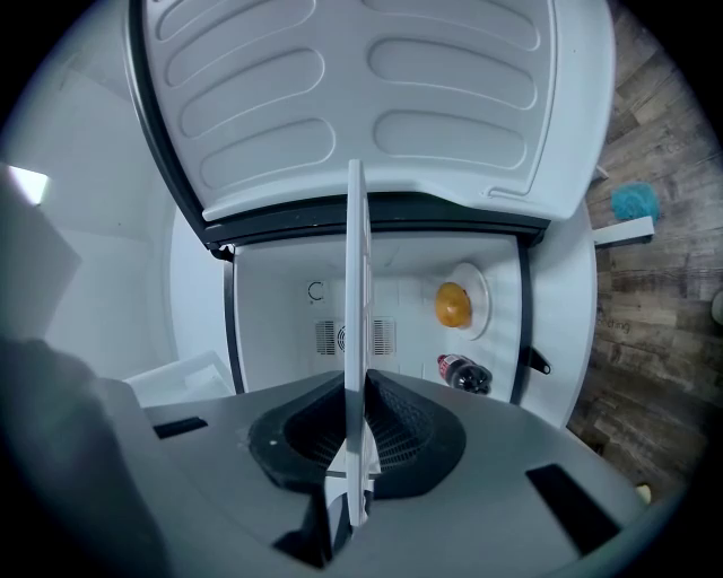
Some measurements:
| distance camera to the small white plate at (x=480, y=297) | 25.8 centimetres. |
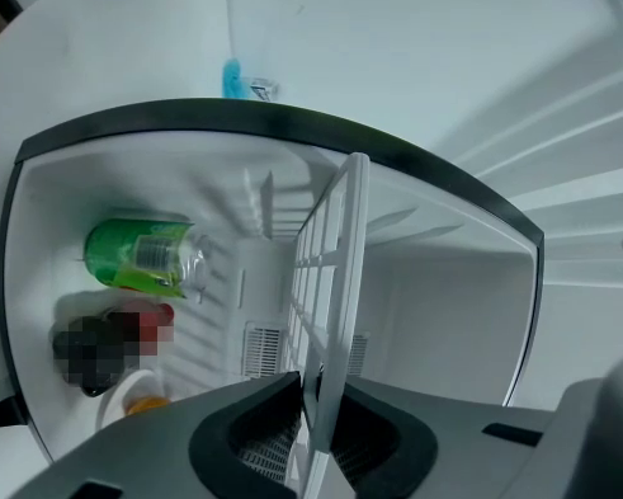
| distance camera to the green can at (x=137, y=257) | 11.1 centimetres. |
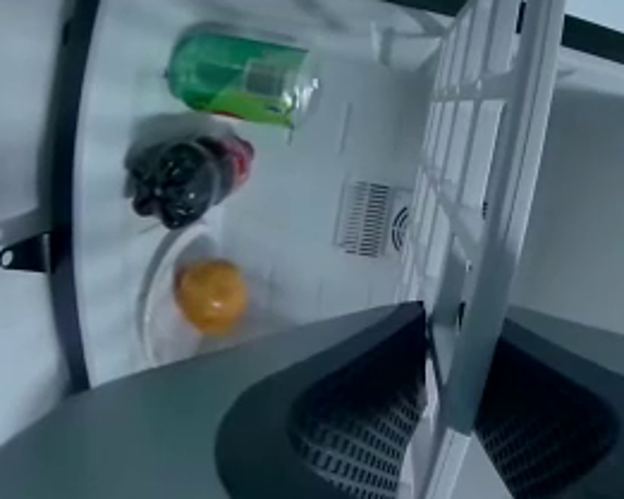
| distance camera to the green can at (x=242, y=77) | 24.3 centimetres. |
